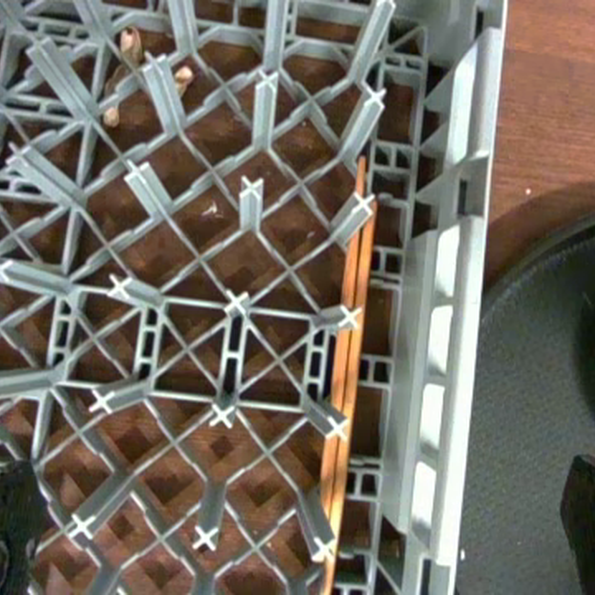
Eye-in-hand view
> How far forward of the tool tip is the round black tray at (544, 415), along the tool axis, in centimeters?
Close to 21.0 cm.
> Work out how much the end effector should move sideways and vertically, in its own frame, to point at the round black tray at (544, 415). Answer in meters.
To center the round black tray at (544, 415) on the tool axis, the gripper moves 0.157 m to the right and 0.150 m down.
